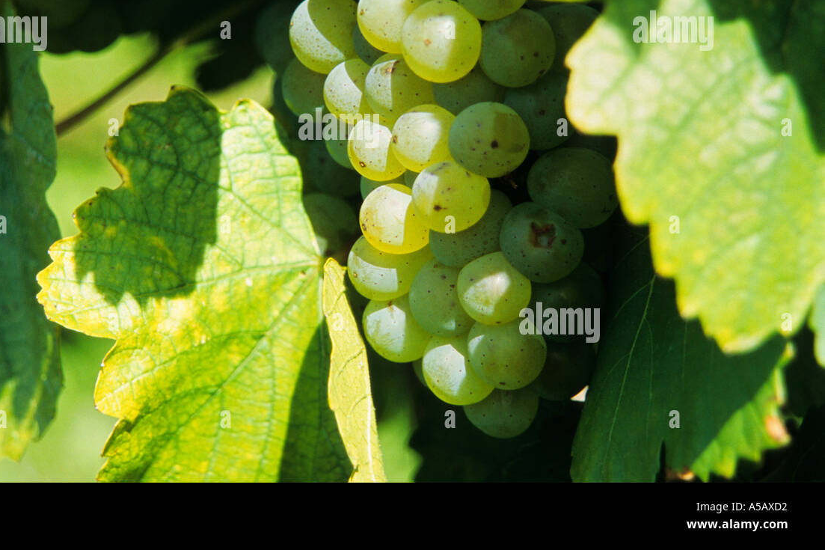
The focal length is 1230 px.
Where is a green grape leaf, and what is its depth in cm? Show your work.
Position in the image: (202, 301)
Edges: (170, 94), (234, 479)
Size in the image = √((234 - 170)² + (479 - 94)²) = 390 px
Real size ≈ 6.9 cm
Depth = focal length · real size / size in the image = 1230 · 6.9 / 390 = 21.8 cm
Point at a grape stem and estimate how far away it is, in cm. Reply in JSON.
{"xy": [160, 56], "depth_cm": 27.3}
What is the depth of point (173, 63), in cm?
27.6
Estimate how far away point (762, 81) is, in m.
0.160
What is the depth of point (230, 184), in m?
0.219
